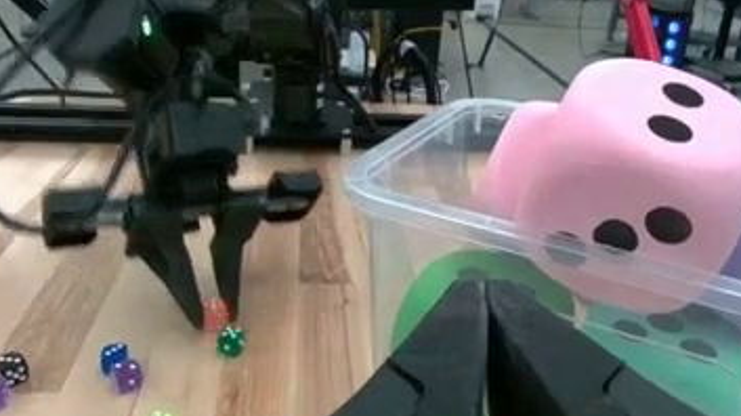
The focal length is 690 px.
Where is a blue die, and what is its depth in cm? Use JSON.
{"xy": [116, 351], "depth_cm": 39.6}
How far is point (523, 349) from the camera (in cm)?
8.0
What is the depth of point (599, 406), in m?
0.065
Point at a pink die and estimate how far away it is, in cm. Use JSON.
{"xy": [639, 169], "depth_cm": 24.8}
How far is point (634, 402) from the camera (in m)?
0.066
